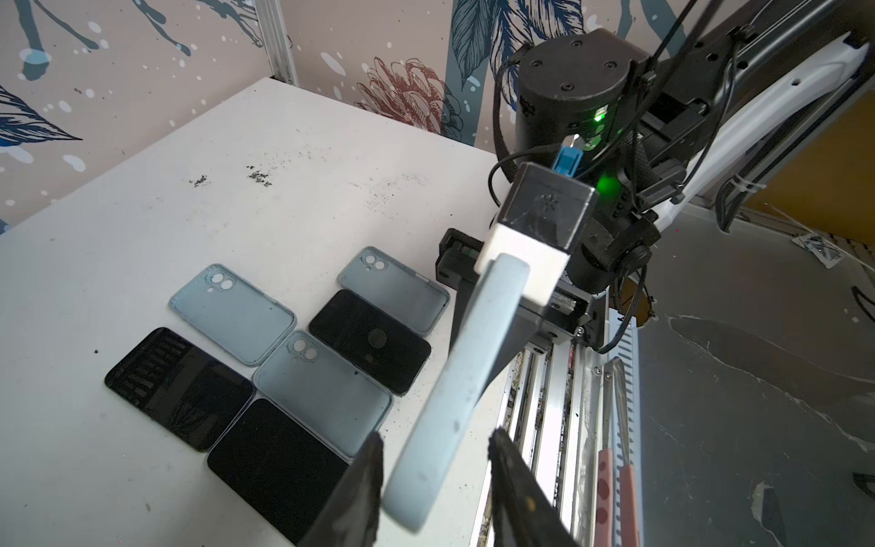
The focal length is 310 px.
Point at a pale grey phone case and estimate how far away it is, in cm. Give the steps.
Pixel: (399, 291)
Opposite edges: (351, 261), (440, 316)
Apparent size = sqrt((440 - 351)^2 + (316 - 261)^2) = 105 px
Physical size: about 15.2 cm
Distance from the camera = focal length * physical size / apparent size = 310 * 15.2 / 105 = 44.9 cm
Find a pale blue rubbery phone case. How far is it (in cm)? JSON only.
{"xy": [226, 308], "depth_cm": 39.3}
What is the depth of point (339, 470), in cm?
30.5
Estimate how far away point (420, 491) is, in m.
0.07
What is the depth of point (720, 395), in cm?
39.5
